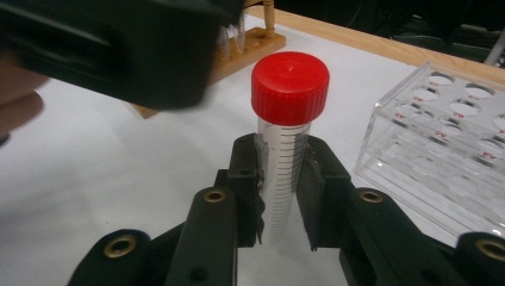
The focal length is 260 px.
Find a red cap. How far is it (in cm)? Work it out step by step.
Pixel: (290, 73)
Endpoints: (251, 89), (326, 89)
Apparent size = 326 − 251 = 75 px
Real size ≈ 1.6 cm
Depth = focal length × real size / apparent size = 260 × 1.6 / 75 = 5.5 cm
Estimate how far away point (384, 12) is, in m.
1.491
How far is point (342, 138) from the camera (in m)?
0.253
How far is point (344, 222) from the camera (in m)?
0.075
